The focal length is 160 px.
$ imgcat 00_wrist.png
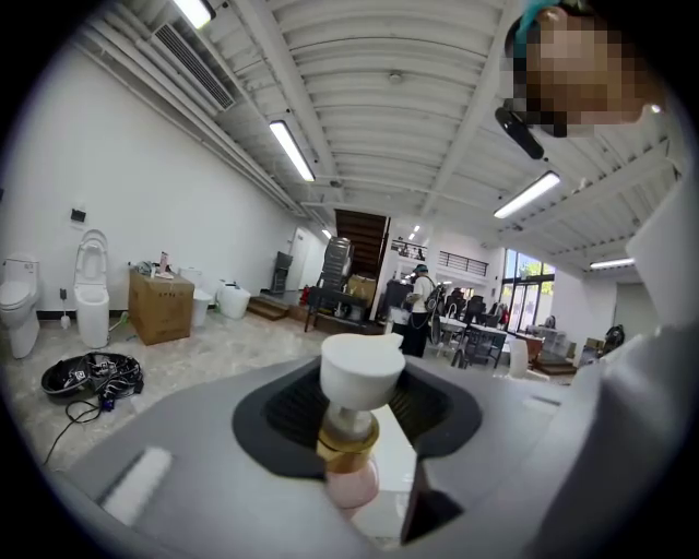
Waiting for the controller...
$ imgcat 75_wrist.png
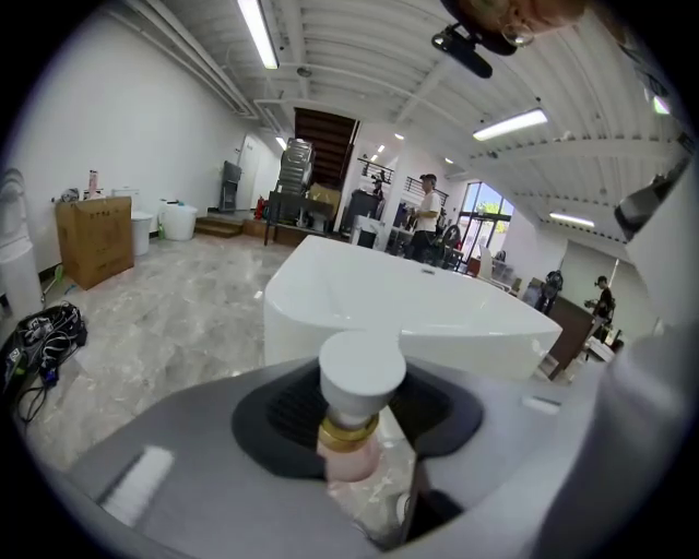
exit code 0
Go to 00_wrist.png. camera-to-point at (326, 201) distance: 11.8 feet
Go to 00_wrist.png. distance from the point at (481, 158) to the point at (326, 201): 10.2 feet
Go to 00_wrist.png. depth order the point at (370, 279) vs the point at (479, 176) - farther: The point at (370, 279)
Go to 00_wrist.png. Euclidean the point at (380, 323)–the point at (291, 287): 10.3 feet
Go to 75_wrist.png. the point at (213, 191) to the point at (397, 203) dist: 12.1 feet
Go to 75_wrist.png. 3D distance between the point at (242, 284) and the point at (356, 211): 8.3 feet
